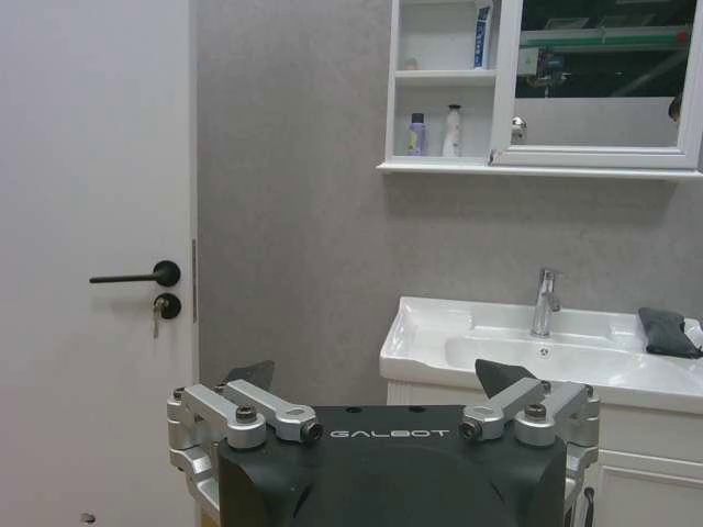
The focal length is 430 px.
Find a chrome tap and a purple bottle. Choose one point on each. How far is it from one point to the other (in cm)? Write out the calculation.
Chrome tap: at (547, 302), depth ≈ 114.1 cm
Purple bottle: at (419, 131), depth ≈ 116.4 cm
Offset across the image ≈ 57.4 cm
Depth offset = 116.4 - 114.1 = 2.3 cm
Distance = sqrt(offset across the image^2 + depth offset^2) = sqrt(57.4^2 + 2.3^2) = 57.4 cm
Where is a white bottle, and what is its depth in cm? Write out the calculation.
Position in the image: (453, 134)
Edge pixels: (452, 104), (452, 156)
Size in pixels = 156 - 104 = 52 px
Real size ≈ 14.1 cm
Depth = focal length * real size / size in pixels = 430 * 14.1 / 52 = 116.6 cm
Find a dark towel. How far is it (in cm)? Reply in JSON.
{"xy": [667, 339], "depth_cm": 105.5}
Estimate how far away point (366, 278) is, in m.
1.315
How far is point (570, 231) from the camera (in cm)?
118.3
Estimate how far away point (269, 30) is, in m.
1.264
